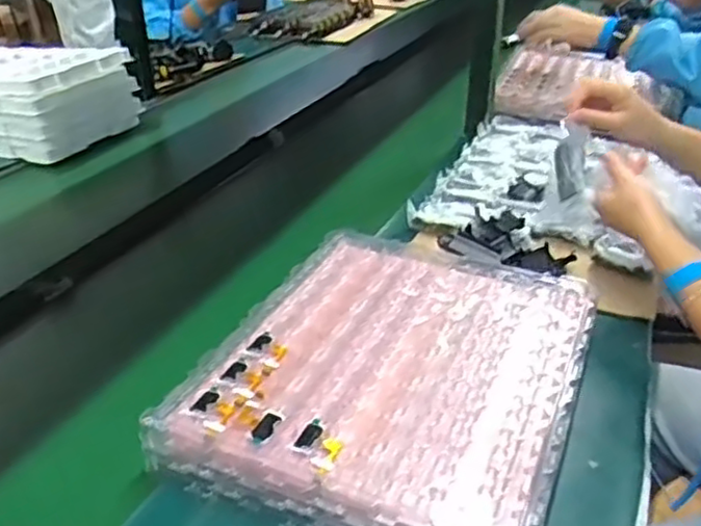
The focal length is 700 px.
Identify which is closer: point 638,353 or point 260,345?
point 260,345

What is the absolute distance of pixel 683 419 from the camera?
37.44 inches

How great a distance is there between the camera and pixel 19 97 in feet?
3.702

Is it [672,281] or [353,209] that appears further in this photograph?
[353,209]

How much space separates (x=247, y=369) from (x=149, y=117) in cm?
101.4

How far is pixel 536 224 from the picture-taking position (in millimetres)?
938

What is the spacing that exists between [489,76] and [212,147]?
0.709 metres

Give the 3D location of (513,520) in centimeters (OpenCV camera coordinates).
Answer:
(11.3, 17.9, 47.1)

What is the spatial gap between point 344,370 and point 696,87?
43.71 inches

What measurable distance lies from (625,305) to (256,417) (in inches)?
19.45

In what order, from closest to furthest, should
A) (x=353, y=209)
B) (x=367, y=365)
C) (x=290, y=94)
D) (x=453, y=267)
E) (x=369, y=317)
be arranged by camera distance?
(x=367, y=365)
(x=369, y=317)
(x=453, y=267)
(x=353, y=209)
(x=290, y=94)

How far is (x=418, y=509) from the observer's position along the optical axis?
47.0 cm

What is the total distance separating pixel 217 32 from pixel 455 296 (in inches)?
65.52

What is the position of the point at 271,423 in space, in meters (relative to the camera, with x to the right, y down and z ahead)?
(-0.061, 0.126, 0.536)

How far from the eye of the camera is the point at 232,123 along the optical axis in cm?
167.5

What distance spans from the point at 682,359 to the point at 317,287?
744 mm

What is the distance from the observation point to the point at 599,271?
2.767ft

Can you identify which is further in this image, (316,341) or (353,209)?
(353,209)

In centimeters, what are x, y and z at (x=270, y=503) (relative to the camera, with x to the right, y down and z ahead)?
(-5.9, 17.9, 50.3)

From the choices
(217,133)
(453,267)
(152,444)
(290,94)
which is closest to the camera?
(152,444)

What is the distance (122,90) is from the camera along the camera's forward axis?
4.249 ft

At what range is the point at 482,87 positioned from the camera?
1.166 m

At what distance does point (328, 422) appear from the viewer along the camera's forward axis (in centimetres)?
54.2
